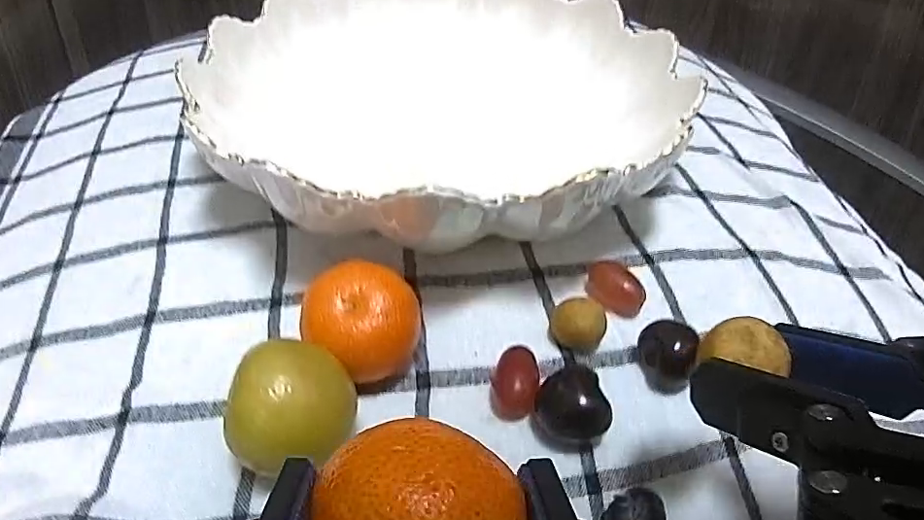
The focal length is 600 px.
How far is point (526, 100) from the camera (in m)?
0.372
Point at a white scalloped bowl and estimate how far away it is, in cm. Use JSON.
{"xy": [436, 110], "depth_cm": 36.1}
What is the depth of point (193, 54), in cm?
43.9
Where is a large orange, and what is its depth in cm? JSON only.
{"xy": [415, 509], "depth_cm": 9.6}
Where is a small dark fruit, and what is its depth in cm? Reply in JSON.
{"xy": [636, 513], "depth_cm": 18.5}
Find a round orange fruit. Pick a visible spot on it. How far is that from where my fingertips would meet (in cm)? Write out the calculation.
Where the fingertips would meet: pixel (414, 477), depth ≈ 13.1 cm
Round orange fruit: pixel (361, 307), depth ≈ 21.9 cm
Ahead = object depth - fingertip depth = 21.9 - 13.1 = 8.8 cm
Right of the fingertips ≈ -1.9 cm
Down from the fingertips ≈ -4.0 cm
Distance = √(ahead² + right² + down²) = √(8.8² + (-1.9)² + (-4.0)²) = 9.9 cm
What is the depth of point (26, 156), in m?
0.348
